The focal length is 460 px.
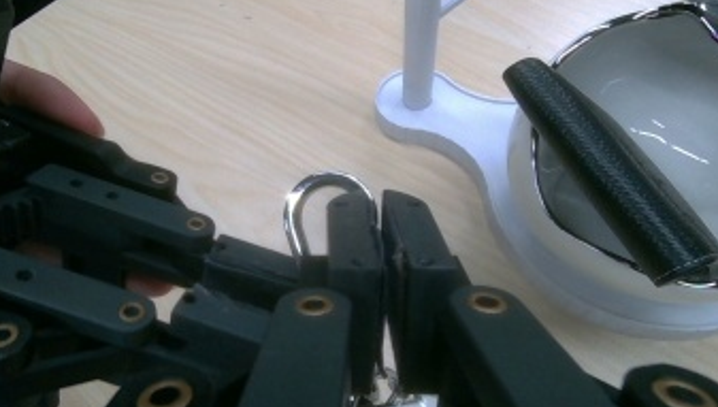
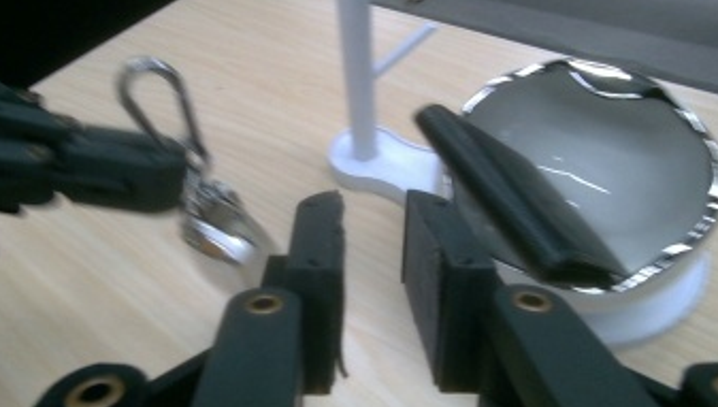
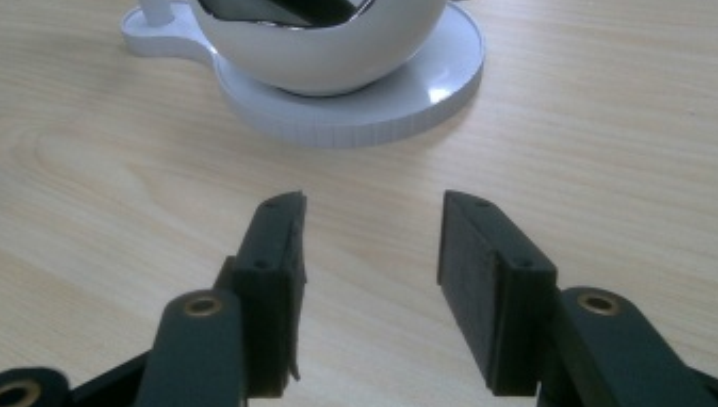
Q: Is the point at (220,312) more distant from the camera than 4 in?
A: no
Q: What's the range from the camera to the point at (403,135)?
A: ~9.7 in
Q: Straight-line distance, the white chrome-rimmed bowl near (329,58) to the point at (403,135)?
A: ~2.4 in
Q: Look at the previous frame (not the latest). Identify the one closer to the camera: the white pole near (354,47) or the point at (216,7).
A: the white pole near (354,47)
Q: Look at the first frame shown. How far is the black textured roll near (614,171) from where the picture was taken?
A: ~6.5 in
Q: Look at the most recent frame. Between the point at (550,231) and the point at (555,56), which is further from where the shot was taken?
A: the point at (555,56)
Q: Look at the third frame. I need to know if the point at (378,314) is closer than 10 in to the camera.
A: yes
